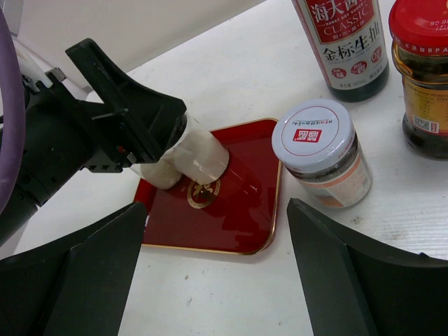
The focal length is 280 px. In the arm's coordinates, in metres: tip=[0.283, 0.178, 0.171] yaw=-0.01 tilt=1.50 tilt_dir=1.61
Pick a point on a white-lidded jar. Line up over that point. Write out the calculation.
White-lidded jar: at (321, 151)
Spot straight below the gripper: (312, 268)
Offset right in the picture ≈ 0.051 m
Offset up in the picture ≈ 0.052 m
Picture right, in the arm's axes = (cos(yaw), sin(yaw)) = (cos(-0.01), sin(-0.01)) = (1.000, -0.010)
Picture up, in the arm's axes = (-sin(yaw), cos(yaw)) = (0.010, 1.000)
Move = offset right * picture right + offset up * picture up = 0.051 * (1.000, -0.010) + 0.052 * (0.010, 1.000) = (0.052, 0.051) m
Target = tip + move = (0.283, 0.178) + (0.052, 0.051) = (0.335, 0.229) m
Length of the move = sqrt(0.052^2 + 0.051^2) = 0.073 m
Already lined up (within 0.02 m)? 0.073 >= 0.02, so no
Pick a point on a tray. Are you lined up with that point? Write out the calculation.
Tray: at (237, 210)
Spot straight below the gripper: (312, 268)
Offset right in the picture ≈ -0.073 m
Offset up in the picture ≈ 0.077 m
Picture right, in the arm's axes = (cos(yaw), sin(yaw)) = (cos(-0.01), sin(-0.01)) = (1.000, -0.010)
Picture up, in the arm's axes = (-sin(yaw), cos(yaw)) = (0.010, 1.000)
Move = offset right * picture right + offset up * picture up = -0.073 * (1.000, -0.010) + 0.077 * (0.010, 1.000) = (-0.072, 0.078) m
Target = tip + move = (0.283, 0.178) + (-0.072, 0.078) = (0.211, 0.256) m
Length of the move = sqrt((-0.072)^2 + 0.078^2) = 0.106 m
Lined up (within 0.02 m)? 0.106 >= 0.02, so no
